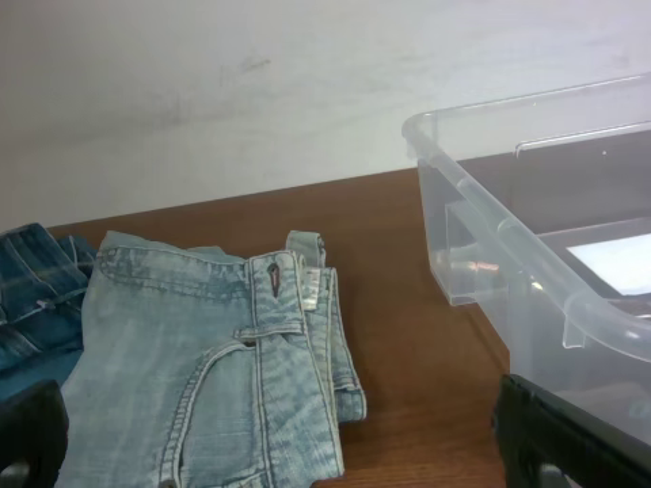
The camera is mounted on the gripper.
Swinging the camera right or left: which one points it more away from the container near (567, 174)? left
Taking min over x of the image's centre point and the container near (567, 174), which would be picked, the centre or the object? the centre
